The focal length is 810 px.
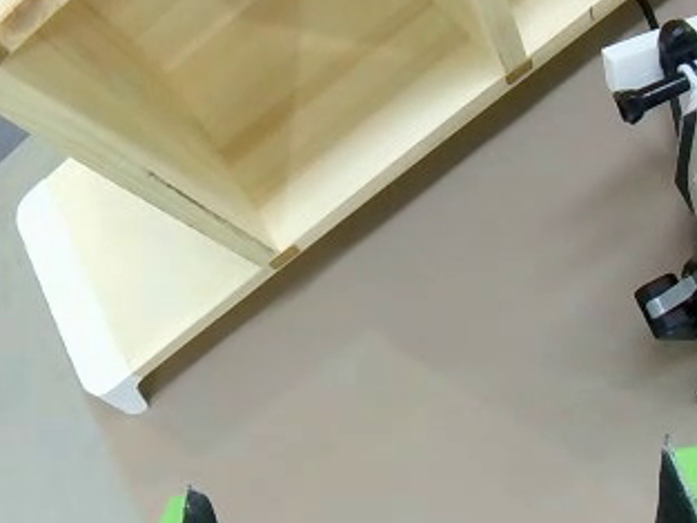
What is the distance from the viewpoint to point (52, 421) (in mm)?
1605

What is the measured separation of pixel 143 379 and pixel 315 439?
0.492ft

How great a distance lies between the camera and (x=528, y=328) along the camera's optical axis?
51.3 cm

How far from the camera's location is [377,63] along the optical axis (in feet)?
1.72

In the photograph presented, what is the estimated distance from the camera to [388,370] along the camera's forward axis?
0.54m

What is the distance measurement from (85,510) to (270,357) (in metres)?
1.15

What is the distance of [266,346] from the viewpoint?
22.62 inches

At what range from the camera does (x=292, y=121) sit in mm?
535

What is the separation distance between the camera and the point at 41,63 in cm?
32.3

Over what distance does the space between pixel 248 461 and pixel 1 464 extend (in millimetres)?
1307

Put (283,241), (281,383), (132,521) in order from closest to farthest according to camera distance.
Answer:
(283,241) < (281,383) < (132,521)

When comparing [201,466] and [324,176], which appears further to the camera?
[201,466]

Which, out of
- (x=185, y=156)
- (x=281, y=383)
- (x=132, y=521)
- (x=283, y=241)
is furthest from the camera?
(x=132, y=521)

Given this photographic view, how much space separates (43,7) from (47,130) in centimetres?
6.3

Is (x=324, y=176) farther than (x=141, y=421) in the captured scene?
No

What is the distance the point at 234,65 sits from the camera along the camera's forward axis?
0.56 m

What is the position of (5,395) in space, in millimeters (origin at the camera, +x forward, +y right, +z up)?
(1666, -760, -296)

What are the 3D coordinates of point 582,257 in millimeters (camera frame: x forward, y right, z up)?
(512, 152, 3)

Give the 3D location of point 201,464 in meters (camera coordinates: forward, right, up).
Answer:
(0.569, -0.107, -0.147)

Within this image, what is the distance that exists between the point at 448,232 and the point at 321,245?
0.305 ft

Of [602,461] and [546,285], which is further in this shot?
[546,285]

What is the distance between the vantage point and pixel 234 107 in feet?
1.81

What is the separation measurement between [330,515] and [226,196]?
0.734ft
